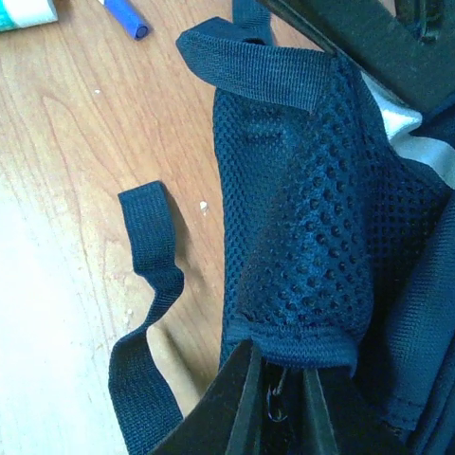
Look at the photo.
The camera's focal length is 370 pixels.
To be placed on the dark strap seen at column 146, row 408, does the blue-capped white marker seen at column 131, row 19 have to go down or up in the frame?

down

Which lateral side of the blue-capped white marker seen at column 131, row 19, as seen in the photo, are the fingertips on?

right

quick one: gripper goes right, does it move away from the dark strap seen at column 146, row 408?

yes

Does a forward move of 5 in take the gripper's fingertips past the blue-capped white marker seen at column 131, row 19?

no

